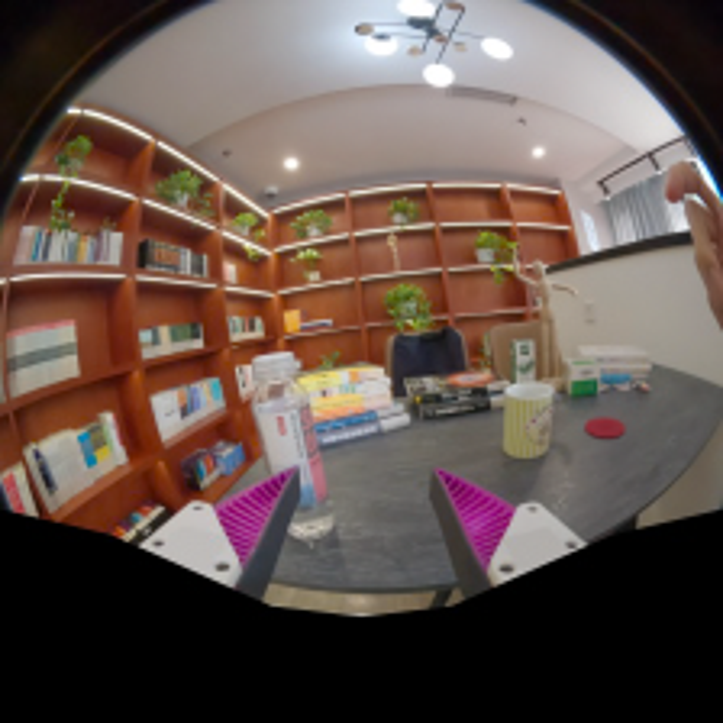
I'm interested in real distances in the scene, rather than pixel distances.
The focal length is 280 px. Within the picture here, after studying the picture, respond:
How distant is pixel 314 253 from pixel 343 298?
0.541m

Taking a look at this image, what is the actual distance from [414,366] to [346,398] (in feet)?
2.342

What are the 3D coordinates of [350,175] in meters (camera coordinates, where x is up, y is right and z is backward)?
(1.742, -0.125, -2.257)

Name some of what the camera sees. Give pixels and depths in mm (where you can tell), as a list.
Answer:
- pinkish band (314, 466)
- grey table (405, 492): 322 mm
- yellowish cup (527, 417): 328 mm

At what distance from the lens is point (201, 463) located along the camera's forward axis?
1487 millimetres

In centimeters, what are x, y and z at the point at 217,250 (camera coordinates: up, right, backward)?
(80.8, -107.0, -176.3)

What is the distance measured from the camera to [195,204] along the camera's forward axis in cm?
142.4

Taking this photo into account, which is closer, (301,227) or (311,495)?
(311,495)

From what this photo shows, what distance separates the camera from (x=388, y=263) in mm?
2618

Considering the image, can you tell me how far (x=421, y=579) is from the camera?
17.7cm

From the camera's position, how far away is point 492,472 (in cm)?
32.5

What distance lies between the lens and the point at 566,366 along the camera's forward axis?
1.806 ft

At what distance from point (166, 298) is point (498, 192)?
123.91 inches

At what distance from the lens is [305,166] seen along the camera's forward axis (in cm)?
199.5

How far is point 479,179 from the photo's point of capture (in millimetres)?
2308

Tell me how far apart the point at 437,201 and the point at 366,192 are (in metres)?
0.721

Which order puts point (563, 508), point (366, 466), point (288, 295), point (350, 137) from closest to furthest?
point (563, 508) → point (366, 466) → point (350, 137) → point (288, 295)

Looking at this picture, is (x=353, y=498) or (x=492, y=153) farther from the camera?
(x=492, y=153)
